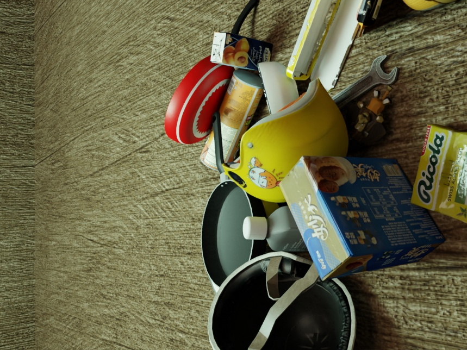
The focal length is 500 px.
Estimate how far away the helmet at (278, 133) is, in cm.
83.2
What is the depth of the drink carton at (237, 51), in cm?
101.5
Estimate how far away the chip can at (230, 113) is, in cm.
108.3
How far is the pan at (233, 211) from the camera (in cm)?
97.4
